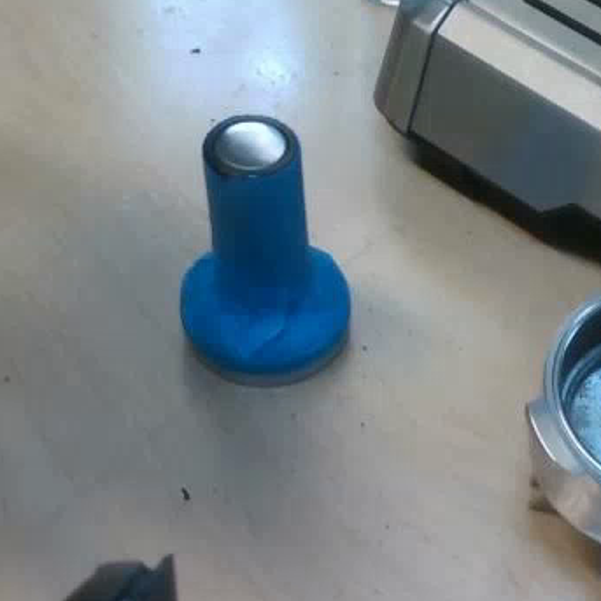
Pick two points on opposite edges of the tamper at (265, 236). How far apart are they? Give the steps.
Actual span ≈ 7.3 cm
Edges: (265, 118), (265, 379)
Span in the image = 379 − 118 = 261 px
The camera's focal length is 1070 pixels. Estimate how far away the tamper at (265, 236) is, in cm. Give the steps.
Depth = focal length × actual span / span in the image = 1070 × 7.3 / 261 = 29.9 cm
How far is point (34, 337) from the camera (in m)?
0.319
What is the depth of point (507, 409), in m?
0.313
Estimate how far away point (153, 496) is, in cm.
28.9
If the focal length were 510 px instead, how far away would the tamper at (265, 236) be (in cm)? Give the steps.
Depth = focal length × actual span / span in the image = 510 × 7.3 / 261 = 14.3 cm
